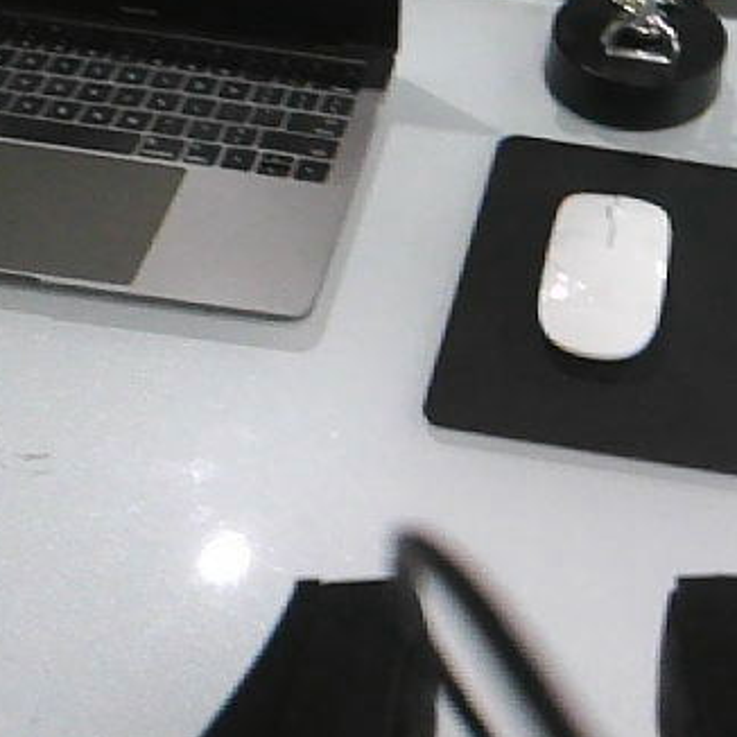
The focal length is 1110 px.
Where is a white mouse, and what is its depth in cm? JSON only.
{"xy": [604, 272], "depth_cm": 53.4}
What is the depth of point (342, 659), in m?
0.097
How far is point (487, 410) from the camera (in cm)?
50.1
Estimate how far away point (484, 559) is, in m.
0.456
